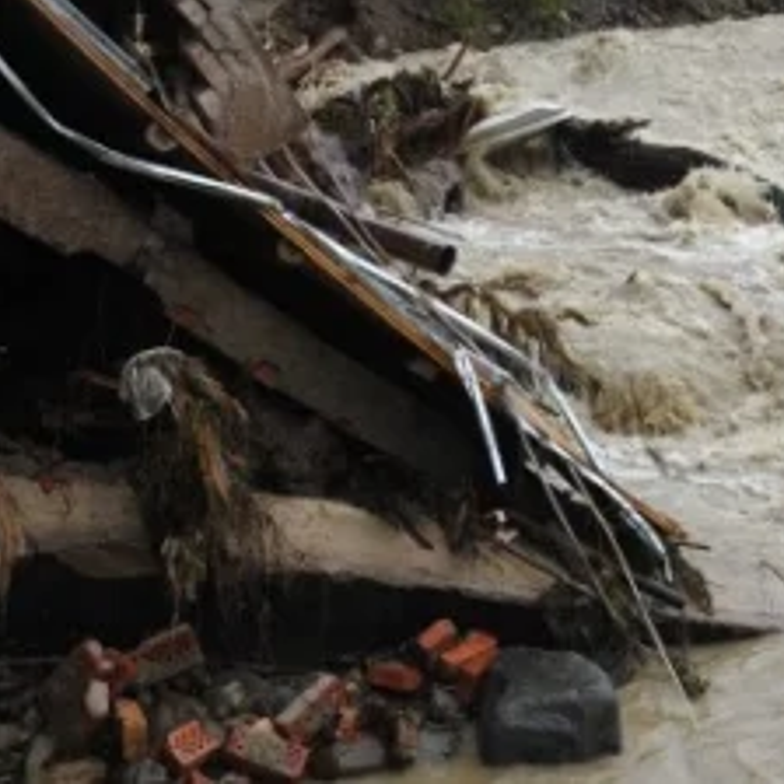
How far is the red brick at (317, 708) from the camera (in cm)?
511.3
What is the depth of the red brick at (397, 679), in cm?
534.8
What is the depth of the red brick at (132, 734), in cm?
476.6
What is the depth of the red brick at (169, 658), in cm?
506.2
